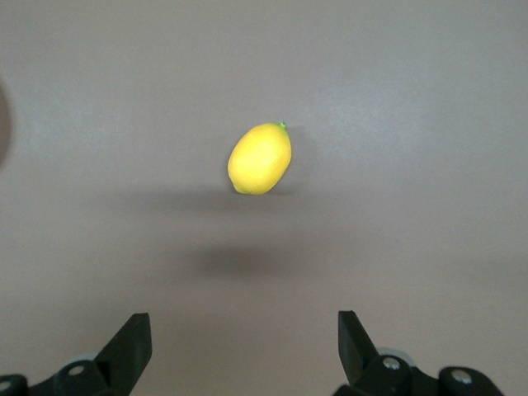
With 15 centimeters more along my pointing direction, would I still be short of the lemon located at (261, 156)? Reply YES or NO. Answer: YES
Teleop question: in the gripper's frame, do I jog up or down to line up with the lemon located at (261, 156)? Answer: up
